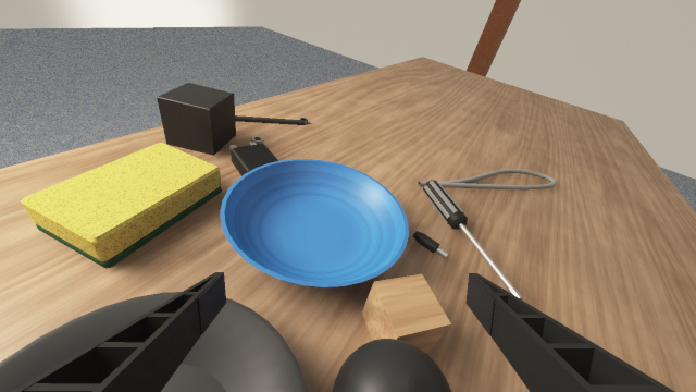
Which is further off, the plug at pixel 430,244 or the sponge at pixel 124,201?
The plug
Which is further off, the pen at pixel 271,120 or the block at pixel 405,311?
The pen
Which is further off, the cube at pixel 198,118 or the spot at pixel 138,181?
The cube at pixel 198,118
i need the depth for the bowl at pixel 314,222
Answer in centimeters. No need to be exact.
Approximately 25 cm
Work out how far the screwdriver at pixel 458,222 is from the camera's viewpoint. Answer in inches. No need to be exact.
Approximately 11 in
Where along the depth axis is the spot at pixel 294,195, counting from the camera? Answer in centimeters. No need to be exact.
Approximately 27 cm
